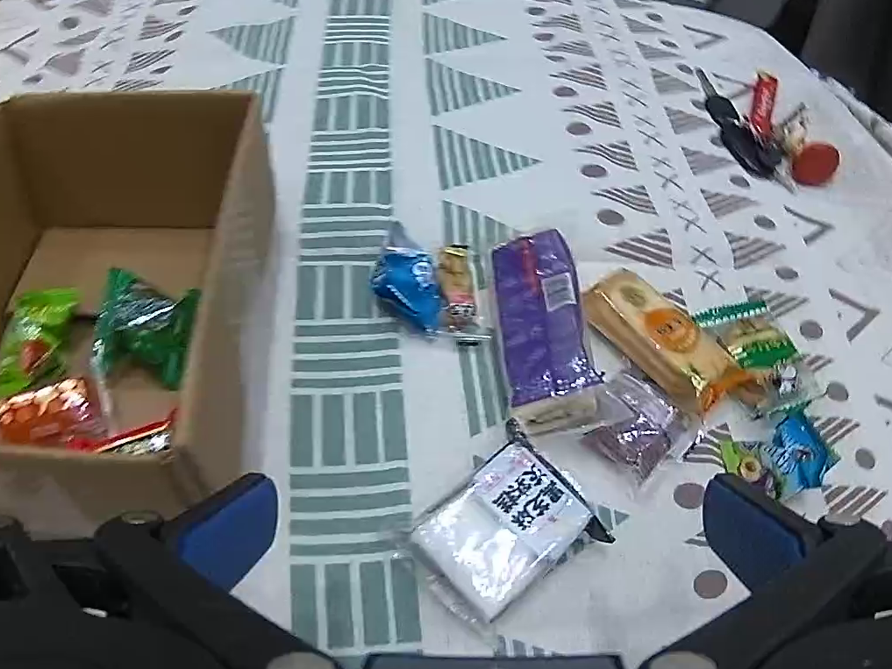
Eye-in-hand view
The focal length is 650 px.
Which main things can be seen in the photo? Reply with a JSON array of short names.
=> ["cardboard box", "wrapped snacks", "bunch of keys", "patterned tablecloth", "gripper fingers"]
depth from camera for the red tag at (764, 98)
Roughly is fine.
=> Approximately 527 mm.
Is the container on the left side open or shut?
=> It is open at the top.
Tell me if the white packet at (506, 531) is wider than 100 mm.
=> No.
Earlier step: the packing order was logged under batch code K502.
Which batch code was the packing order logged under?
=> Batch code K502
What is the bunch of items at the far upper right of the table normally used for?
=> It is normally used for opening locks.
